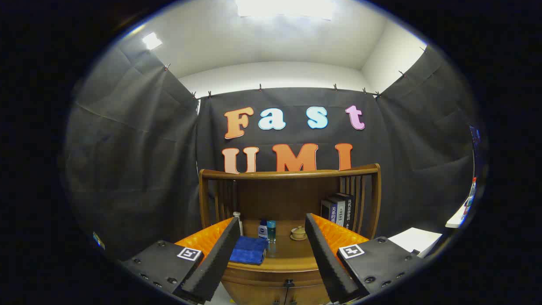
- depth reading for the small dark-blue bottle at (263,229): 61.0 centimeters
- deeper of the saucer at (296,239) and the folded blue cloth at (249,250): the saucer
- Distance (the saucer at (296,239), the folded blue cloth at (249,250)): 26.5 centimeters
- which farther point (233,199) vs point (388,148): point (388,148)
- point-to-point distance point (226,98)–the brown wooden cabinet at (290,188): 121.5 centimeters
